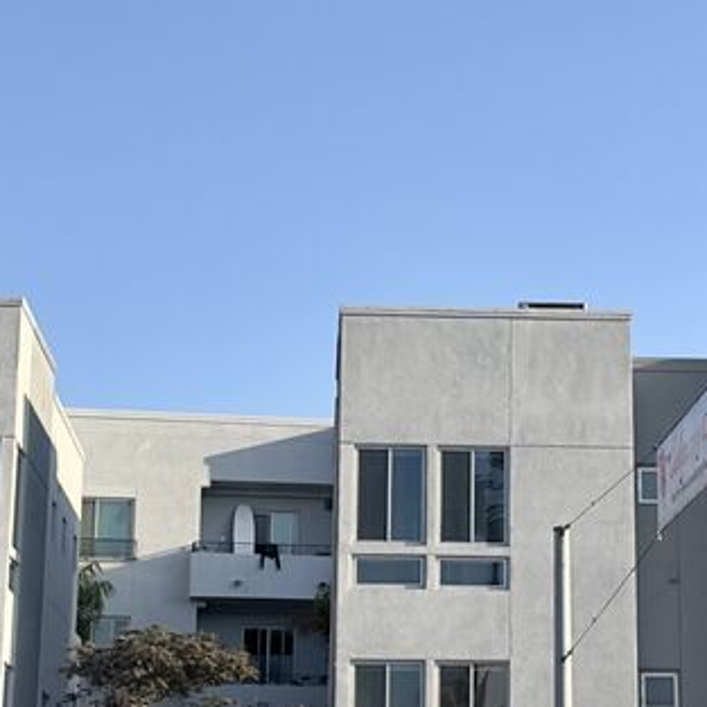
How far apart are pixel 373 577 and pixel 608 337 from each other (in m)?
5.69

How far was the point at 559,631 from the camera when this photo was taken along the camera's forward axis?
2677 cm

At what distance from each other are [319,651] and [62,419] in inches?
457

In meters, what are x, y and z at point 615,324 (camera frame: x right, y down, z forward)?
(4.47, -0.50, 33.19)

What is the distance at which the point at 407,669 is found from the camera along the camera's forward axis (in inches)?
1254

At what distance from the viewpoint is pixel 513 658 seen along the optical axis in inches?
1254

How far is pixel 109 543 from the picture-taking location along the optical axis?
4741 cm

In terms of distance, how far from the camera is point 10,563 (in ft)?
104

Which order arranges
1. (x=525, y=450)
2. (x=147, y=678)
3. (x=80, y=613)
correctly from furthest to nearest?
(x=80, y=613), (x=525, y=450), (x=147, y=678)

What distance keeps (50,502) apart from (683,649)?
39.1ft

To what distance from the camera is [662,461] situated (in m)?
25.8

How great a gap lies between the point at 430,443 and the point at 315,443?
56.1ft

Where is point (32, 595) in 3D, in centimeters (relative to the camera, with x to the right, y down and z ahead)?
(-553, 418, 3441)

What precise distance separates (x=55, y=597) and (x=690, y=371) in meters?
12.8

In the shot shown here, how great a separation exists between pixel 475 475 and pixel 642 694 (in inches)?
184

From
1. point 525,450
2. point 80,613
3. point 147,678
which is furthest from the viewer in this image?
point 80,613

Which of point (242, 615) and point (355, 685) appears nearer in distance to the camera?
point (355, 685)

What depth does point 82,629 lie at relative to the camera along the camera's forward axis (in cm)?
4460

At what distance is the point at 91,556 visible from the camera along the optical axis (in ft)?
155

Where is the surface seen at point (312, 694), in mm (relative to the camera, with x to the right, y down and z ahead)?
(-951, 8065, 46474)

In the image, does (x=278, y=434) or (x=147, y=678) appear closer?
(x=147, y=678)

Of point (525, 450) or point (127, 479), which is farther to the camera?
point (127, 479)

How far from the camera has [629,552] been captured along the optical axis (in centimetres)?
3229
